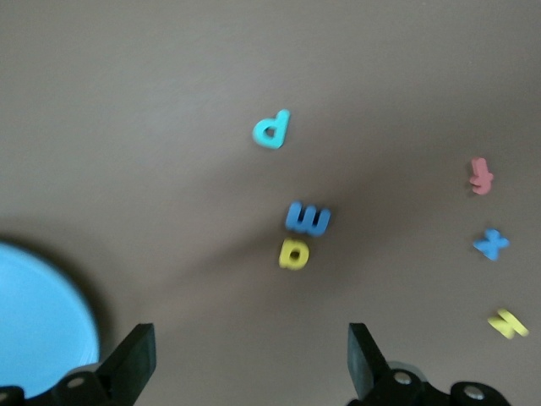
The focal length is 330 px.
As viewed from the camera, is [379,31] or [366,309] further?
[366,309]

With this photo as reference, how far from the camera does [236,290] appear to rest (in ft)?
1.02

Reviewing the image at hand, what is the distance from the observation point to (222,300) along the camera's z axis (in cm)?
31.4

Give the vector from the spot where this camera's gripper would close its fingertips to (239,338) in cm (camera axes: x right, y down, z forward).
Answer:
(-2.3, 6.9, 16.1)

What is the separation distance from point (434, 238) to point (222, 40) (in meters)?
0.26

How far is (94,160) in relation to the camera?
27.7 cm

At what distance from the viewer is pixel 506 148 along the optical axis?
0.29 metres

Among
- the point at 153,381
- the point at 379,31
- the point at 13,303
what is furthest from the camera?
the point at 153,381

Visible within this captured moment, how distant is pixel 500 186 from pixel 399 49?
15.7 centimetres

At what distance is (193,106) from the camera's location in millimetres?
271

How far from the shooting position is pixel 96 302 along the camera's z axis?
30.8 centimetres

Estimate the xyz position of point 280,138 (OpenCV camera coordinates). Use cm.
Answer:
(0.6, -5.7, 27.2)

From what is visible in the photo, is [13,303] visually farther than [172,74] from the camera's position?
Yes

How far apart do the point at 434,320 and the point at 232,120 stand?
0.915ft

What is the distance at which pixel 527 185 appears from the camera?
0.990ft

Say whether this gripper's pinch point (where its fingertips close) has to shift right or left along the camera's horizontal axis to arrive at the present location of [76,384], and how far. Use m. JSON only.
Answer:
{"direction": "left", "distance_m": 0.051}

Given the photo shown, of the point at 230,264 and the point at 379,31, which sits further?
the point at 230,264

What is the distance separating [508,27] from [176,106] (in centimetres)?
28.1

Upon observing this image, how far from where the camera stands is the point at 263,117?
0.28m

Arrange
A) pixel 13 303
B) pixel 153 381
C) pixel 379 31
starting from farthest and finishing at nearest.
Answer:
pixel 153 381 → pixel 13 303 → pixel 379 31

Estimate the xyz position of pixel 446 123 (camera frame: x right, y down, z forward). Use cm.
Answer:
(15.1, -7.3, 28.4)

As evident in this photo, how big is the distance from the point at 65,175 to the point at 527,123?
1.334 feet

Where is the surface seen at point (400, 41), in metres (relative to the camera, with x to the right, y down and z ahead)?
(0.104, -0.135, 0.266)

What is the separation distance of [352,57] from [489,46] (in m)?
0.12

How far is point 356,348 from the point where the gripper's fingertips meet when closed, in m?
0.06

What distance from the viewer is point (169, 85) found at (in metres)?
0.27

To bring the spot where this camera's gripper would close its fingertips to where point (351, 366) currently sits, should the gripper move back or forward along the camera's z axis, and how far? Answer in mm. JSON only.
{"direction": "back", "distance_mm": 19}
